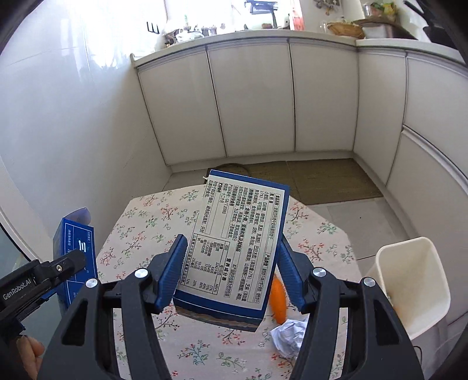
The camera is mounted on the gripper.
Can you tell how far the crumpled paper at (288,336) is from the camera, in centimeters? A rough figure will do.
18 cm
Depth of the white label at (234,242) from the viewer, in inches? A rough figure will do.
4 in
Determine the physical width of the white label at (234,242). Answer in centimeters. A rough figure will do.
5 cm
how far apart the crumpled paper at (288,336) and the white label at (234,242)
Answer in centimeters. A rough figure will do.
19 cm
